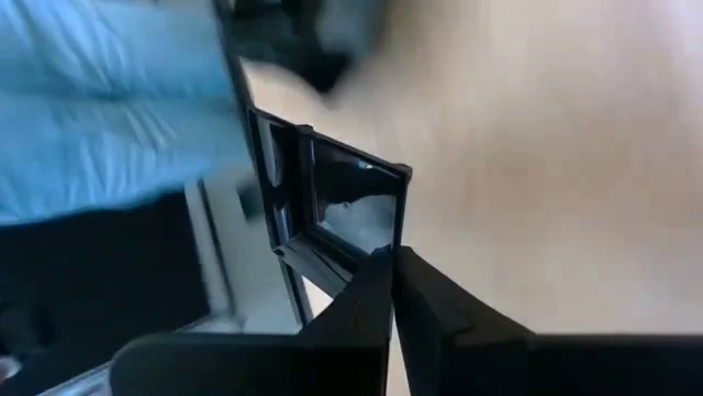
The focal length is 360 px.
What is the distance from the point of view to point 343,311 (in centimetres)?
6.5

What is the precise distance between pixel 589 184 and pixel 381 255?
7.4cm

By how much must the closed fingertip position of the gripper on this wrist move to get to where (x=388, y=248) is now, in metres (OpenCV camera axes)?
(0.000, -0.005, -0.004)

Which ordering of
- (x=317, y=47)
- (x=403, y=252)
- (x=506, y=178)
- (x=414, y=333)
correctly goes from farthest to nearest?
(x=317, y=47) > (x=506, y=178) > (x=403, y=252) > (x=414, y=333)

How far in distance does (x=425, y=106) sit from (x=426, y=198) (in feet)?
0.13

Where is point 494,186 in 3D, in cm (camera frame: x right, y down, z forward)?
(5.4, -0.5, 13.5)

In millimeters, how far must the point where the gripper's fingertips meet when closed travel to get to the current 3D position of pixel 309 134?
49

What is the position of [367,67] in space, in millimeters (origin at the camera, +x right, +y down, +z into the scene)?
(7, -60, 161)

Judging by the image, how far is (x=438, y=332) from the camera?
0.06 m

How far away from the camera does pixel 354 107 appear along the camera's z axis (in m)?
0.17

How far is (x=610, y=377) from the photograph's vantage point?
0.04 meters

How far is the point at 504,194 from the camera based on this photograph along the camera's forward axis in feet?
0.44

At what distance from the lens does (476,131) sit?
136mm

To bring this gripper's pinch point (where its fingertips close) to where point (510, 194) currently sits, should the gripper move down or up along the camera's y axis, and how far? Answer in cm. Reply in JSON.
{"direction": "up", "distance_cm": 2.1}

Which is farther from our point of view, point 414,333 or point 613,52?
point 613,52

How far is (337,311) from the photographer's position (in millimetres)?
66

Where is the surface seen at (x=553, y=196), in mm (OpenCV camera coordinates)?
(69, -2, 123)

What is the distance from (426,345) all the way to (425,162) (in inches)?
3.71

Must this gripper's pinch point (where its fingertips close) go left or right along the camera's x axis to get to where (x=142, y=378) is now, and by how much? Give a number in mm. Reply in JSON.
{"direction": "left", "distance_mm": 32}

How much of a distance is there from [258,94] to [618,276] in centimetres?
19.5

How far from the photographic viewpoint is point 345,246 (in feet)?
0.42

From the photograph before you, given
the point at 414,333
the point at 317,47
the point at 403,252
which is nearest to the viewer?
the point at 414,333

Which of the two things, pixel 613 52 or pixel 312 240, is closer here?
pixel 613 52

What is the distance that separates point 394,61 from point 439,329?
12.1 cm

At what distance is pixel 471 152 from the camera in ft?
0.45

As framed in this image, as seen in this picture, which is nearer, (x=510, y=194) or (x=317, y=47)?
(x=510, y=194)
